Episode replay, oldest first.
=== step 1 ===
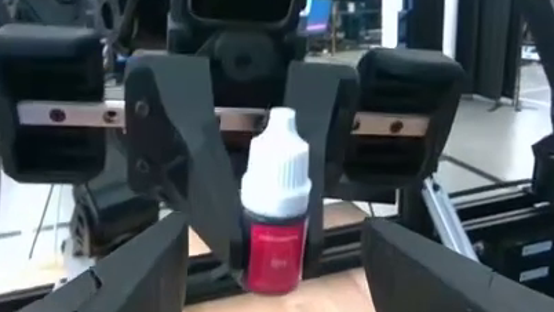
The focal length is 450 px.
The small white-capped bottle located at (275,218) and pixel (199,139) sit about 4.5 centimetres from each other.
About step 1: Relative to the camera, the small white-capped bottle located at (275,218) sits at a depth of 11.0 centimetres.
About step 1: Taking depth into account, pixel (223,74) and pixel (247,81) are 1.0 centimetres apart.
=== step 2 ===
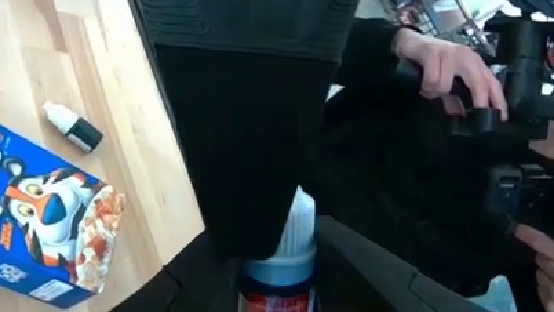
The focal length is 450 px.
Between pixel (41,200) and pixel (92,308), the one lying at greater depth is pixel (92,308).
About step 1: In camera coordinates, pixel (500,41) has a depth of 398.4 centimetres.
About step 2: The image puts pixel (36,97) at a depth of 32.5 centimetres.
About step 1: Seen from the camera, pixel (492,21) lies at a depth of 396.9 centimetres.
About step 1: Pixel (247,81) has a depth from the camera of 18.7 centimetres.
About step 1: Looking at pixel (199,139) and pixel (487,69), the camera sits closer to pixel (199,139).
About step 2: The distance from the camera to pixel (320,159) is 61.5 centimetres.
